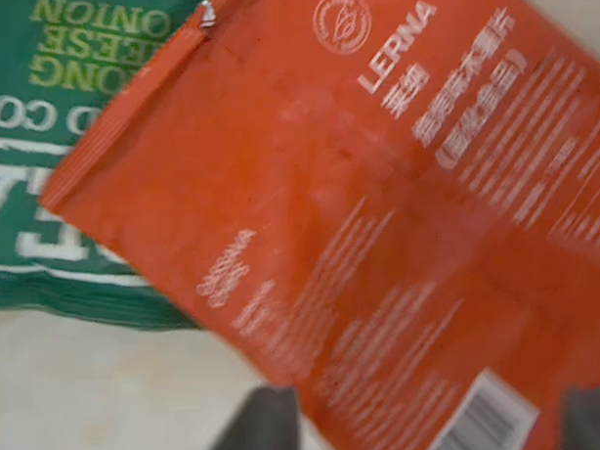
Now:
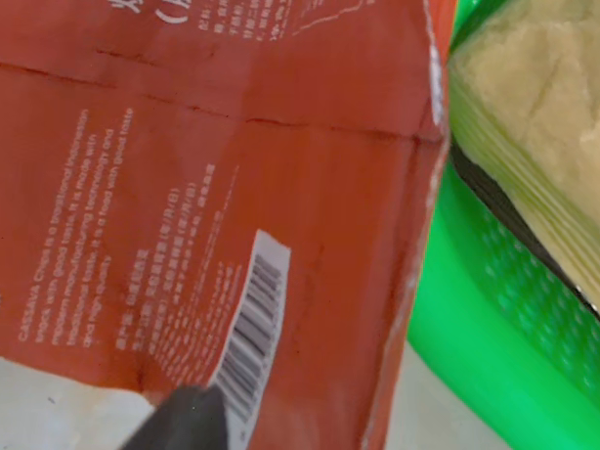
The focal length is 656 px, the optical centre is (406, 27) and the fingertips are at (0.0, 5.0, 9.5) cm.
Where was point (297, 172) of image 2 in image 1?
[554, 359]
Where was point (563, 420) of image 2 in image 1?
out of view
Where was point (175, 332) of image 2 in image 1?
[366, 400]
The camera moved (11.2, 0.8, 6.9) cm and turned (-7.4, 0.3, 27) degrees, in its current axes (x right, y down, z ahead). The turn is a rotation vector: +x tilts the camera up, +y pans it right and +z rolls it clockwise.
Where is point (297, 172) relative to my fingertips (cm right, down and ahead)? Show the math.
Match in image 1: (554, 359)
Lens distortion: small
Without the rotation = (554, 359) rotated by (7.4, -0.3, -27) degrees = (653, 166)
Shift in x = 653 - 297 = 356 px
Pixels from centre = 653 - 406 = 247 px
Depth = (focal length * move right - pixels from centre * move ahead) / shift = (656 * 11.2 - 247 * 6.9) / 356 = (7347.2 - 1704.3) / 356 = 5642.9 / 356 = 15.9 cm
Right of the camera ~ -2.7 cm
Down from the camera ~ 3.3 cm
Offset = (right, down, depth) - fingertips = (-2.7, 3.3, 15.9) - (0.0, 5.0, 9.5) = (-2.7, -1.7, 6.4) cm
Between the fingers? no
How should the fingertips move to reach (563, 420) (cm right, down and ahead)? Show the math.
Match in image 1: out of view, so can't triangulate
Depth ~ 14.7 cm
Right of the camera ~ 3.5 cm
Down from the camera ~ 8.2 cm
Offset = (right, down, depth) - fingertips = (3.5, 8.2, 14.7) - (0.0, 5.0, 9.5) = (3.5, 3.2, 5.2) cm
Between the fingers? no
